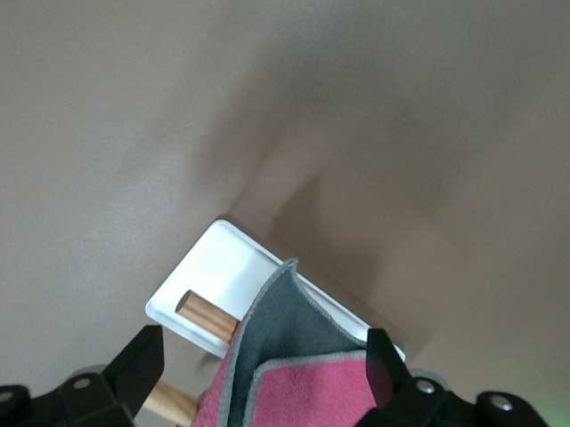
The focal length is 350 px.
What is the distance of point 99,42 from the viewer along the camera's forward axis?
237mm

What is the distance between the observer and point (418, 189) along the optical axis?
307 millimetres

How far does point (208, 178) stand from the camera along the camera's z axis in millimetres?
275

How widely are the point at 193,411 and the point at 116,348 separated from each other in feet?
0.54

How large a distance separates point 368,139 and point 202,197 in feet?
0.47

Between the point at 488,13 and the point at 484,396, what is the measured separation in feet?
0.96

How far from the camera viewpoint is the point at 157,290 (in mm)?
292

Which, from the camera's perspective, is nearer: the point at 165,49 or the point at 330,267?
the point at 165,49

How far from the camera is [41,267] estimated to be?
0.898 ft

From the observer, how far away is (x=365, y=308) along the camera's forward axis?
0.33m

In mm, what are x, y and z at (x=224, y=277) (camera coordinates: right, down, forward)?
(-54, 52, 296)

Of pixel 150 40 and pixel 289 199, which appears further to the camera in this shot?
pixel 289 199

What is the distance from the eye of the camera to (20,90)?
0.779ft

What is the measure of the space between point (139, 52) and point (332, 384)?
0.849 feet

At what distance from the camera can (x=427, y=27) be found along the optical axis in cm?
26.8

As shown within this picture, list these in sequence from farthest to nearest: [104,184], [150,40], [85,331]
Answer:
[85,331]
[104,184]
[150,40]

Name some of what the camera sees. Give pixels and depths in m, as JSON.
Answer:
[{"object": "cloth", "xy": [285, 357], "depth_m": 0.205}]

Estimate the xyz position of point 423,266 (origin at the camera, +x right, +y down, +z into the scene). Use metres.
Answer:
(0.130, 0.047, 0.331)
